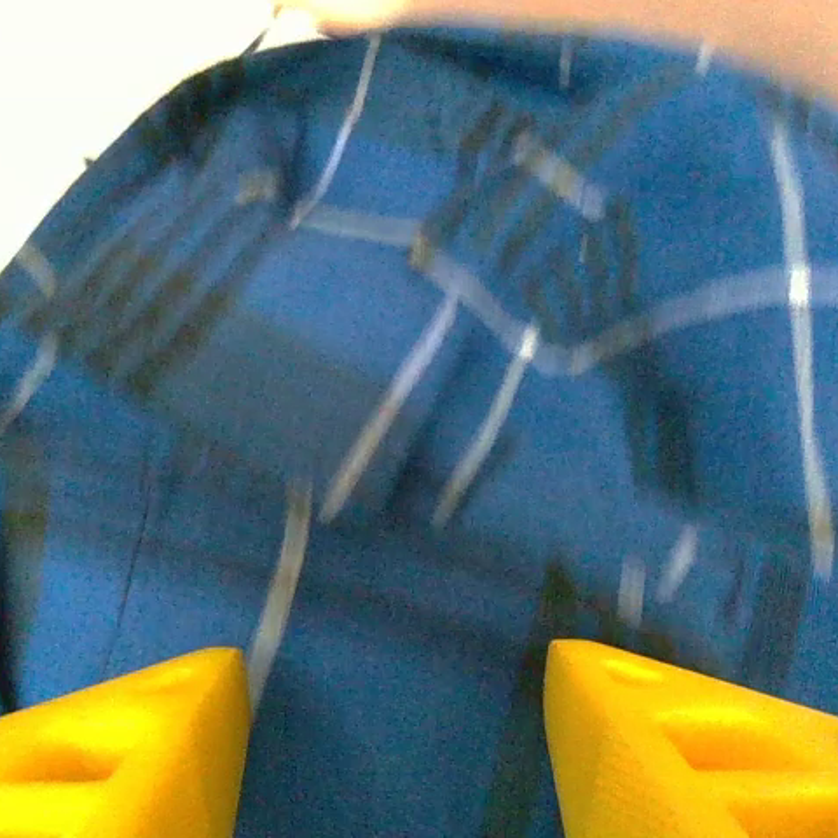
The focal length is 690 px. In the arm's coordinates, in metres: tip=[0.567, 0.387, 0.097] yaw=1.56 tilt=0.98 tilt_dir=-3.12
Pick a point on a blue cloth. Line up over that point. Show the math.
Blue cloth: pixel (606, 262)
Where the gripper would land: (412, 736)
Error right in the picture ≈ 0.053 m
Error up in the picture ≈ 0.101 m
Picture right, in the arm's axes = (cos(yaw), sin(yaw)) = (cos(1.56), sin(1.56)) = (0.011, 1.000)
Picture up, in the arm's axes = (-sin(yaw), cos(yaw)) = (-1.000, 0.011)
Move = error right × picture right + error up × picture up = 0.053 × (0.011, 1.000) + 0.101 × (-1.000, 0.011) = (-0.100, 0.054) m
Target = tip + move = (0.567, 0.387) + (-0.100, 0.054) = (0.467, 0.441) m
Length of the move = √((-0.100)² + 0.054²) = 0.114 m
Lined up to begin with (within 0.02 m)? 0.114 ≥ 0.02, so no
